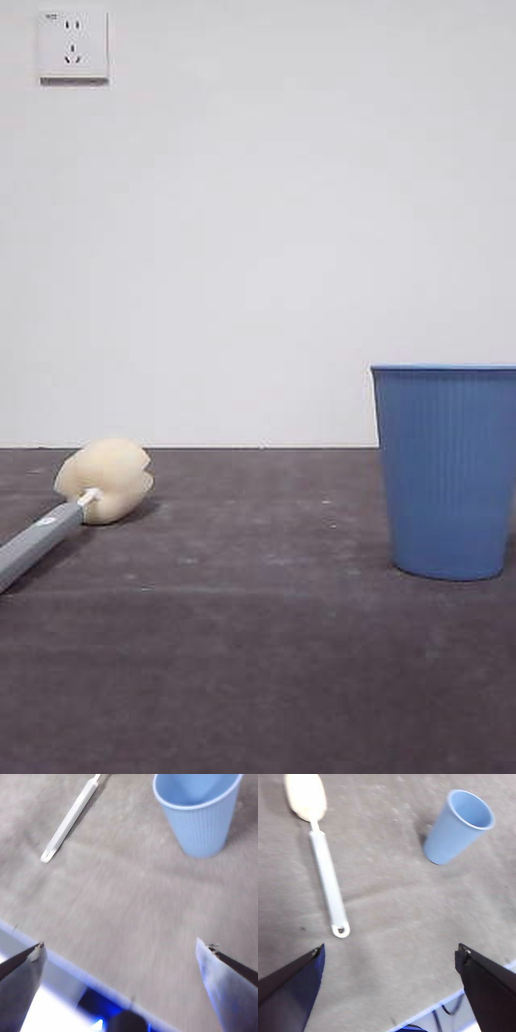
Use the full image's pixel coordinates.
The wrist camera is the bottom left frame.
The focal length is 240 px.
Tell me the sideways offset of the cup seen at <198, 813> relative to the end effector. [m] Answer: 0.069 metres to the right.
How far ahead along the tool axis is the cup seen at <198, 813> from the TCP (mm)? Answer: About 119 millimetres.
